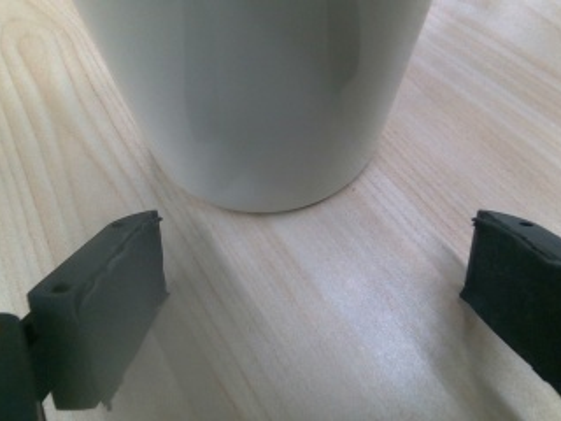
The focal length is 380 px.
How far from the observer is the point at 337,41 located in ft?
0.236

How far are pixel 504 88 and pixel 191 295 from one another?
13.7 centimetres

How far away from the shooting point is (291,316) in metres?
0.106

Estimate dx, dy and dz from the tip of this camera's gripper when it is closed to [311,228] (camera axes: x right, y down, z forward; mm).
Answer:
(0, -1, 5)

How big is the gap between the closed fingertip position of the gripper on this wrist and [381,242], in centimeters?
2.2

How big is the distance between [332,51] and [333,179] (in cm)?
4.8

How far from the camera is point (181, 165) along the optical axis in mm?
109

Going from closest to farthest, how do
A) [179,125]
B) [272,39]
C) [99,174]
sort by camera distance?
1. [272,39]
2. [179,125]
3. [99,174]

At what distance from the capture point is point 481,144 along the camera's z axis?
132 millimetres

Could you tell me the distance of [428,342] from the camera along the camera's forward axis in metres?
0.102

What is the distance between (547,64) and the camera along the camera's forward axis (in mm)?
151

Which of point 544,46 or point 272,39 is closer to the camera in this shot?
point 272,39

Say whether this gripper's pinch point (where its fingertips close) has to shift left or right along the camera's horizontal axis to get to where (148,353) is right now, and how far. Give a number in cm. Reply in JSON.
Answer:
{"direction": "left", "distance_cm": 4.4}

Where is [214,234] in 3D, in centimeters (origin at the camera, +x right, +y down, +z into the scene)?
(-2.0, 0.7, 11.7)

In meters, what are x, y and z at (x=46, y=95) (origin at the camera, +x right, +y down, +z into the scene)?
(-0.089, -0.044, 0.144)

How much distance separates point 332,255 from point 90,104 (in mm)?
105

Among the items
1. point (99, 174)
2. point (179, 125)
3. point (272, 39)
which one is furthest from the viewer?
point (99, 174)

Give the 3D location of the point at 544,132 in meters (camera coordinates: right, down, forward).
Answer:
(0.094, -0.028, 0.135)

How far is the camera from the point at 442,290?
0.355 feet

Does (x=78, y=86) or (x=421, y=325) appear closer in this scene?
(x=421, y=325)

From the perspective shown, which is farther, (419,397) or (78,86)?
(78,86)

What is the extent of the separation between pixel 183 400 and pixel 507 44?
0.178m

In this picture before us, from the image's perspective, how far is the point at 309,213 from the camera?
12.0cm

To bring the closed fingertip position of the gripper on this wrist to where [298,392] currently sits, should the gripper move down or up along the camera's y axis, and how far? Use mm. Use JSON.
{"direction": "down", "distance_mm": 40}

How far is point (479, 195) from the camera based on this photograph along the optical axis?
12.3cm

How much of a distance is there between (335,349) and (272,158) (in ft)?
0.174
